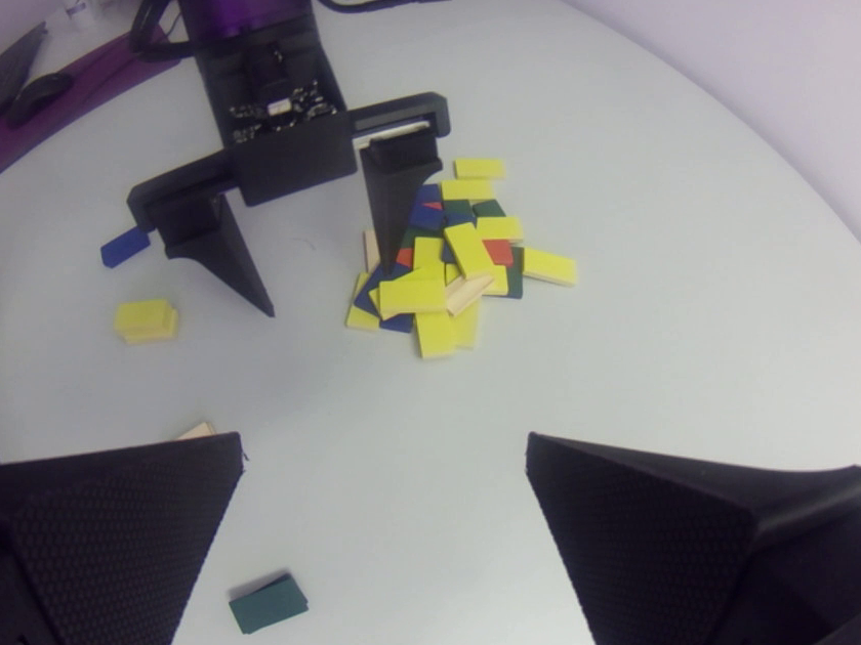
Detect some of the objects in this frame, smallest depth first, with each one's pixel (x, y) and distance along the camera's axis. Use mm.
1. dark green block: [282, 599]; 223 mm
2. yellow block: [435, 331]; 298 mm
3. yellow block: [402, 295]; 301 mm
4. yellow block: [465, 324]; 305 mm
5. light wooden block: [461, 293]; 306 mm
6. yellow block: [473, 259]; 309 mm
7. yellow block: [537, 264]; 321 mm
8. yellow block: [426, 250]; 328 mm
9. yellow block: [488, 227]; 336 mm
10. blue block: [124, 246]; 347 mm
11. yellow block: [465, 189]; 363 mm
12. yellow block: [464, 168]; 376 mm
13. black computer mouse: [39, 93]; 489 mm

